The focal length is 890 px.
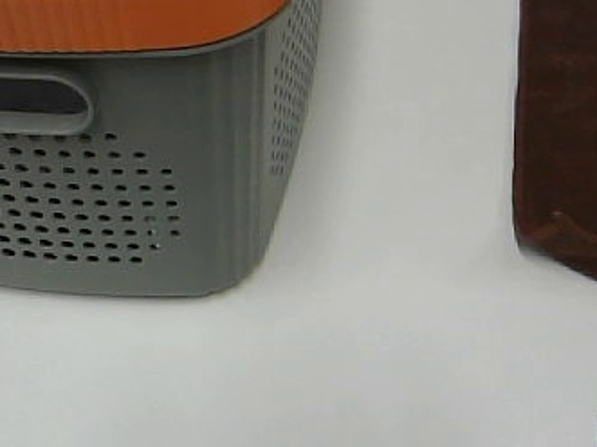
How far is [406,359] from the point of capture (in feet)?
1.401

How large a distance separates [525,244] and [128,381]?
0.217m

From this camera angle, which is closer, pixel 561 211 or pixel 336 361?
pixel 336 361

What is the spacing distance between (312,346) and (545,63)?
26.0 centimetres

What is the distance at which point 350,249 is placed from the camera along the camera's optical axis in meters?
0.472

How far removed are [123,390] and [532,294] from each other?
20.7 cm

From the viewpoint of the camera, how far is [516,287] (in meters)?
0.457

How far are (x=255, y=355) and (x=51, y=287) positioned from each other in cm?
10.8

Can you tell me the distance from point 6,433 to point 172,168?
14.6 cm

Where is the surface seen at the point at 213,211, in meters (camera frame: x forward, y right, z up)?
(0.392, -0.038, 0.005)

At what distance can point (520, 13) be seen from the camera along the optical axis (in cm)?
60.9

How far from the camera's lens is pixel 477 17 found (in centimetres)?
60.7

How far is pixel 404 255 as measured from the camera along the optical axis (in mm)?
469

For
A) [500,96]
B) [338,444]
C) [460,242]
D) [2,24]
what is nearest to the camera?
[2,24]

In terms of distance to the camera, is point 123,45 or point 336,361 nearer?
point 123,45

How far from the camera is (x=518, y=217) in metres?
0.485

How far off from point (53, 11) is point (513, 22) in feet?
1.273

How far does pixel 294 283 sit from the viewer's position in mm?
456

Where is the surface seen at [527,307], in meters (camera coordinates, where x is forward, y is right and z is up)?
(0.449, 0.113, -0.041)

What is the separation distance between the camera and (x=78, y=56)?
1.013 ft

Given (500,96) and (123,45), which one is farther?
(500,96)

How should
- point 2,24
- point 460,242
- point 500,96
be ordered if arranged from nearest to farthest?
point 2,24 → point 460,242 → point 500,96

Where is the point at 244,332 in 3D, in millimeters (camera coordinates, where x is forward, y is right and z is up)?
(435, -27, -54)
